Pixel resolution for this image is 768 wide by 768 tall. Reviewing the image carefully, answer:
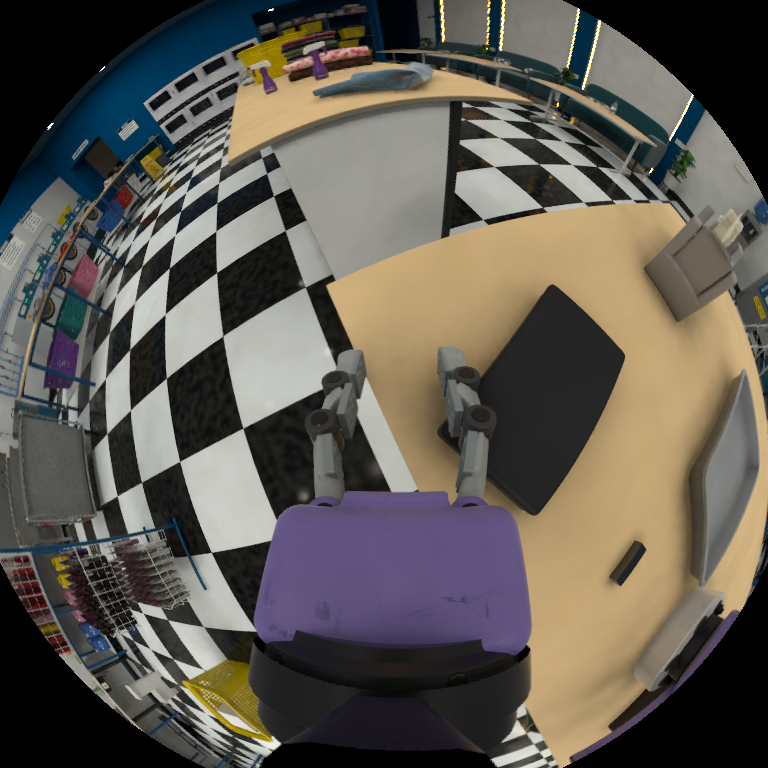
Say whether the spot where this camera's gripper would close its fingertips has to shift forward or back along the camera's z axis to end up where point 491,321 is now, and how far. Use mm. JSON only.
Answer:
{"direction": "forward", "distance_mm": 23}

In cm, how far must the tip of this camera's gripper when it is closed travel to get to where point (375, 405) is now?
82.8

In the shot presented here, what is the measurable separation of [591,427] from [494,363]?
7.1 centimetres

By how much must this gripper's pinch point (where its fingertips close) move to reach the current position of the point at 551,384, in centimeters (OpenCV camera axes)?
(8.3, 0.5, -1.1)

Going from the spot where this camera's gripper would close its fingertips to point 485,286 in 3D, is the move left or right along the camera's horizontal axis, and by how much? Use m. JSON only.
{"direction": "right", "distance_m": 0.062}

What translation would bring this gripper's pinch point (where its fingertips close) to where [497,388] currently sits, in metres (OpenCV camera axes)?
(0.050, 0.007, -0.008)

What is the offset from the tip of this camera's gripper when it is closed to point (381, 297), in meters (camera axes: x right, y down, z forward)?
(-0.010, -0.054, 0.035)

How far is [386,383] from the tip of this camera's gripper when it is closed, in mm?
24

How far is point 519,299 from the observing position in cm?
15.5

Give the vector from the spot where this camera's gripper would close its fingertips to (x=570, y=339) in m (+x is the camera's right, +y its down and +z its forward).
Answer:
(0.103, -0.022, -0.007)

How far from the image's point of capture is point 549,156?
1.248 meters

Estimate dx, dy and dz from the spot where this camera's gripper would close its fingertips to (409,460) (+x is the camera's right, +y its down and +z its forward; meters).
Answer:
(0.006, 0.048, 0.011)

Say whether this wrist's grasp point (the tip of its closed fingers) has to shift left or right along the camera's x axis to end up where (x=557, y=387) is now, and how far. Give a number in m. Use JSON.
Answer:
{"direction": "right", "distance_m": 0.087}

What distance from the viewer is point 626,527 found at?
10.7cm

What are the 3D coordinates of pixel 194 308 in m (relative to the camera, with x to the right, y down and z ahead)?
(-1.144, -0.456, 1.198)

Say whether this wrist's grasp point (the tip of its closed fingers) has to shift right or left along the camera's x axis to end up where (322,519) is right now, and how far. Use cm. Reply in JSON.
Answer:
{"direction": "left", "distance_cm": 2.3}

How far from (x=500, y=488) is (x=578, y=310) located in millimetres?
120

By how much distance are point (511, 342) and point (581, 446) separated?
0.072 meters

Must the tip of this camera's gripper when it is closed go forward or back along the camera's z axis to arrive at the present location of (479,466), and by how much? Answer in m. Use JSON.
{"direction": "back", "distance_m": 0.055}

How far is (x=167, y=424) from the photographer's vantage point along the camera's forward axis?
1053 mm
